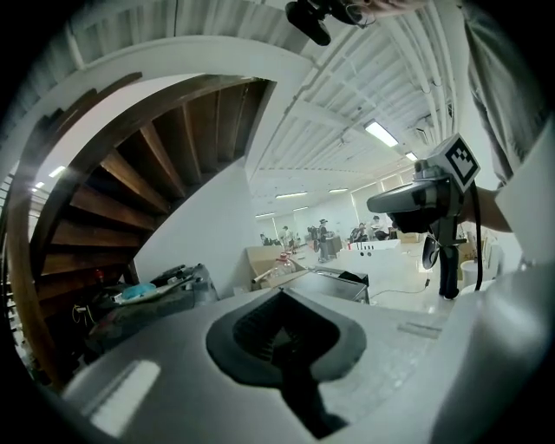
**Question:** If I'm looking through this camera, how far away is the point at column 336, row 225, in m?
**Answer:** 5.417 meters or so.

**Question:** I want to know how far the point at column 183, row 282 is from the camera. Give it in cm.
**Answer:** About 54.0 centimeters.

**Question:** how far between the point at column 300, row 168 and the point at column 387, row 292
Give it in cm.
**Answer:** approx 316.8 centimeters

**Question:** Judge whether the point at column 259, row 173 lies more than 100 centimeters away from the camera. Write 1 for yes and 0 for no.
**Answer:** 1

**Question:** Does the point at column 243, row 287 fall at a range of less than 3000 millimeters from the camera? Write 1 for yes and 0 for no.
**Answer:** 1

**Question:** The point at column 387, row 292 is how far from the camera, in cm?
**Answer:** That's 169.1 centimeters.

